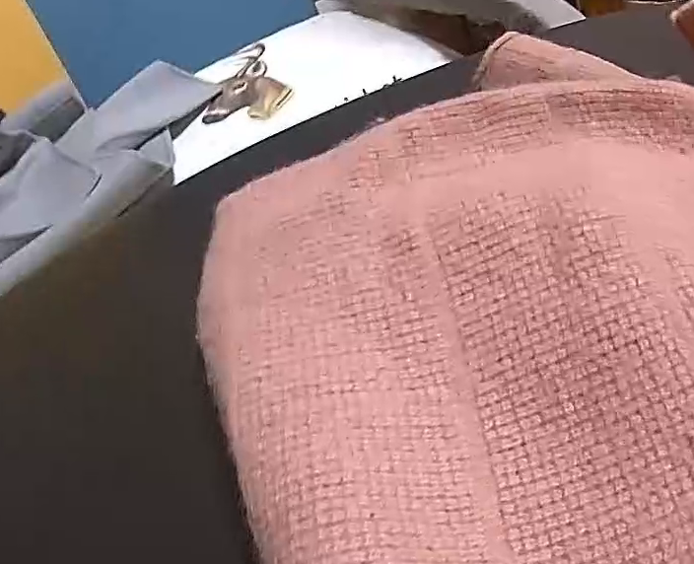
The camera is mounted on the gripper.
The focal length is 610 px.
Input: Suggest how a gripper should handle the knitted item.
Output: Pinch a fold gently, avoiding snagged threads.
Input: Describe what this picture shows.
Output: A pink knitted item lies on a black surface, with grey fabric and a white item printed with an animal head behind it.
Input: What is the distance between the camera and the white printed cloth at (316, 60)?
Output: roughly 0.681 metres
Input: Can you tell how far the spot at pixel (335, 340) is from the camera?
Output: roughly 0.142 metres
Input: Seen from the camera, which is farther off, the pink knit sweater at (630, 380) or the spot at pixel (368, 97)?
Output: the spot at pixel (368, 97)
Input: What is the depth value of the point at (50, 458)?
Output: roughly 0.187 metres
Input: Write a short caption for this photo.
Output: A soft pink knit rests on a black surface near other fabrics.
